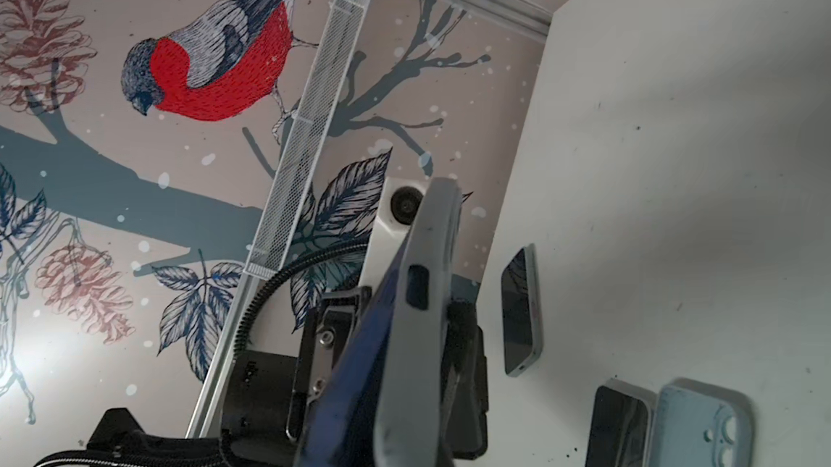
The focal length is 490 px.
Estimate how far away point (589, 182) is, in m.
0.57
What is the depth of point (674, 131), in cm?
45.1
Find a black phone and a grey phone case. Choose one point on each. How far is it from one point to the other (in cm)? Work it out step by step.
Black phone: at (520, 273), depth ~ 64.4 cm
Grey phone case: at (704, 421), depth ~ 32.9 cm
Difference in the image plane ~ 6.2 cm
Depth difference = 64.4 - 32.9 = 31.5 cm
Total distance = sqrt(difference in the image plane**2 + depth difference**2) = sqrt(6.2**2 + 31.5**2) = 32.1 cm
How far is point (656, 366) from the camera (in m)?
0.39
